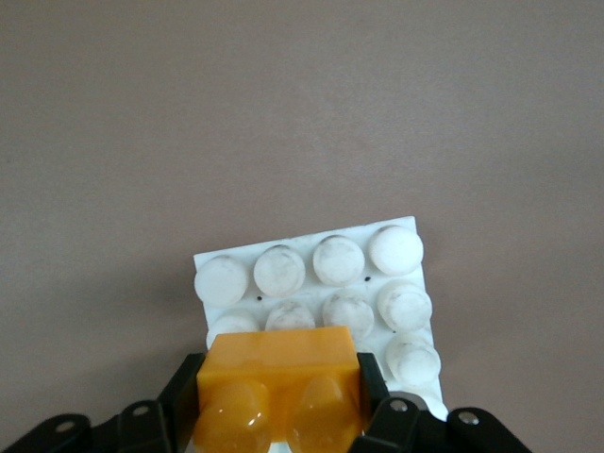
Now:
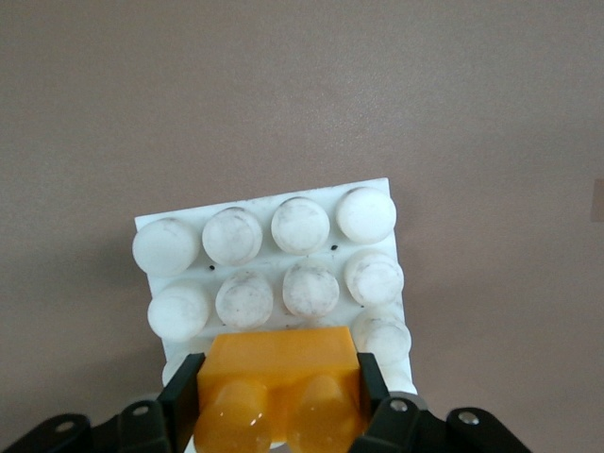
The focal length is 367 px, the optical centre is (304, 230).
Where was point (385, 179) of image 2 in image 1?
[412, 217]
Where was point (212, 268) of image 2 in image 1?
[260, 299]
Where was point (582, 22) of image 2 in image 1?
[583, 74]
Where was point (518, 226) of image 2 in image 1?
[536, 256]
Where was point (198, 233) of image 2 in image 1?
[249, 268]
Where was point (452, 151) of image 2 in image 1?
[471, 190]
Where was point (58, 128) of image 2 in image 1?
[131, 181]
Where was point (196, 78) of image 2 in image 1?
[246, 135]
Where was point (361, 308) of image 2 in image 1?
[394, 333]
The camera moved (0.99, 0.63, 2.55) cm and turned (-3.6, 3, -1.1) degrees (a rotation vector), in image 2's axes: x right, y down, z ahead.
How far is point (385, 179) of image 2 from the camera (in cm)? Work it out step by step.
Match in image 1: (412, 217)
Lens distortion: small
Without the rotation = (412, 217) rotated by (3.6, -3, 1.1) degrees = (392, 196)
Shift in y = 196 - 179 = 17 px
Pixels from centre = 196 - 230 = -34 px
Depth = (focal length * move down - pixels from centre * move ahead) / shift = (367 * 0.63 - (-34) * 2.55) / 17 = (231.21 - (-86.7)) / 17 = 317.91 / 17 = 18.7 cm
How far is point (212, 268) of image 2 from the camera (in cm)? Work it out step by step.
Match in image 1: (260, 299)
Lens distortion: small
Without the rotation = (260, 299) rotated by (3.6, -3, 1.1) degrees = (240, 275)
Shift in x = 240 - 212 = 28 px
Pixels from centre = 240 - 304 = -64 px
Depth = (focal length * move right - pixels from centre * move ahead) / shift = (367 * 0.99 - (-64) * 2.55) / 28 = (363.33 - (-163.2)) / 28 = 526.53 / 28 = 18.8 cm
